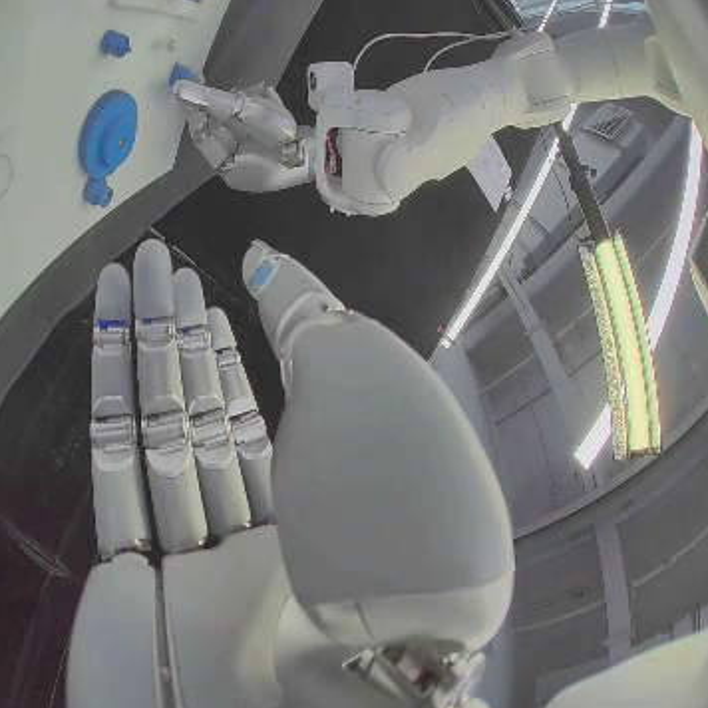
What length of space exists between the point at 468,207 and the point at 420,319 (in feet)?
1.499

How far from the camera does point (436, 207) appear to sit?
3.449ft

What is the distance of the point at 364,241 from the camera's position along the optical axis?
3.352 ft

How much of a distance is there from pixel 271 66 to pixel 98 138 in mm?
469

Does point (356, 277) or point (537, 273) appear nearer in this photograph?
point (356, 277)

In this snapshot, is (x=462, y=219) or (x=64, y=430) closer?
(x=64, y=430)

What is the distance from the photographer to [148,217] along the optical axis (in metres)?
0.288

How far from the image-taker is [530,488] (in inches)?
97.99

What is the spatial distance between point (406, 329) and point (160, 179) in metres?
1.043

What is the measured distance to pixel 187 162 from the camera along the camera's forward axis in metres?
0.325

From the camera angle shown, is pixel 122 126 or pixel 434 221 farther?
pixel 434 221

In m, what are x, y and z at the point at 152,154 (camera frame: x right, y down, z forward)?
(-0.218, -0.188, 0.214)

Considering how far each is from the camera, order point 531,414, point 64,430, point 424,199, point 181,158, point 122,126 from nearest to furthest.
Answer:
1. point 122,126
2. point 181,158
3. point 64,430
4. point 424,199
5. point 531,414

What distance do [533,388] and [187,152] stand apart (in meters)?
3.237

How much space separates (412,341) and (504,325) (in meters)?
2.154

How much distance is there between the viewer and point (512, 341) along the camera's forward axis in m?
2.741

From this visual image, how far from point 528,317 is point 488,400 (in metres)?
0.887

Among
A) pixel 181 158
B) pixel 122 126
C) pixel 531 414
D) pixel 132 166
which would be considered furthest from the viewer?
pixel 531 414

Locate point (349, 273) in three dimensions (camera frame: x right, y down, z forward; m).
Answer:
(-0.016, -0.255, 1.050)

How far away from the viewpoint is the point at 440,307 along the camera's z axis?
1.198 metres

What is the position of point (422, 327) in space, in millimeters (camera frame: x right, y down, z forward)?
(311, -96, 1204)

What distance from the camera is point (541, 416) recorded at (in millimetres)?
2533

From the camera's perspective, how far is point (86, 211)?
0.146 metres
